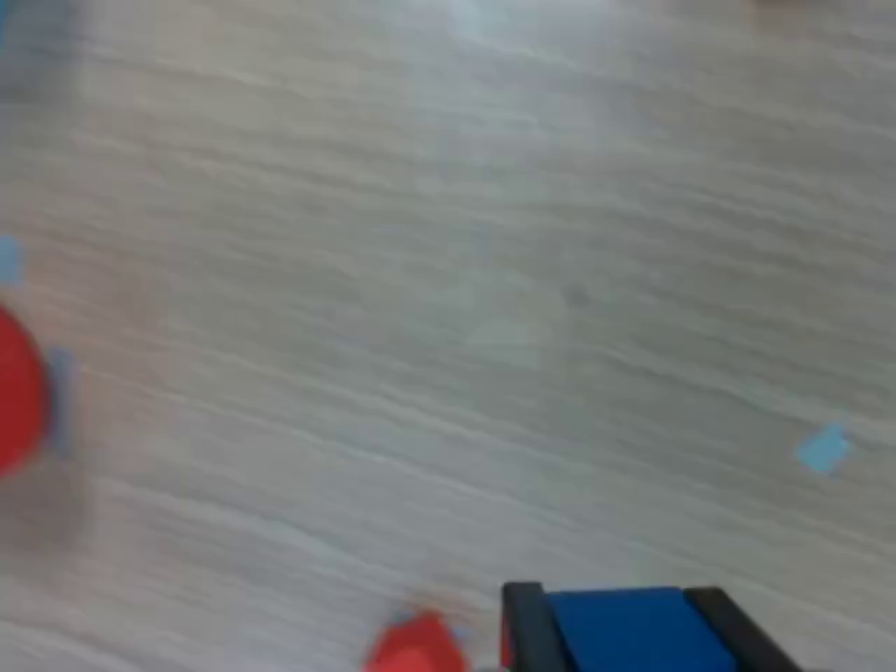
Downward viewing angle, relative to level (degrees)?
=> 70 deg.
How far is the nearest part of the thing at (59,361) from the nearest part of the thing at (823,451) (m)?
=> 0.257 meters.
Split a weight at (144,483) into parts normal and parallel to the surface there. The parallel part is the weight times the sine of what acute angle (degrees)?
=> 0 deg.
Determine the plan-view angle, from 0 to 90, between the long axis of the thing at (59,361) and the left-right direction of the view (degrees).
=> 83 deg.
